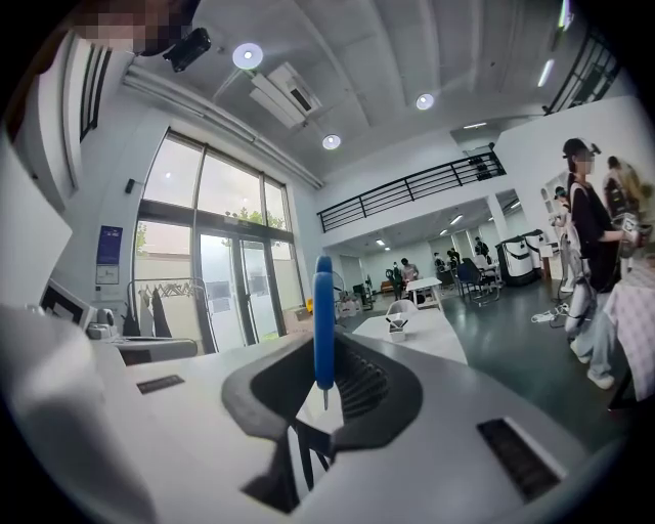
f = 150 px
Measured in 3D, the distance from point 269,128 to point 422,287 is 18 ft.
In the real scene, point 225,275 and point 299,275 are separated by 7 ft, point to point.
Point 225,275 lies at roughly 8 ft from the camera.
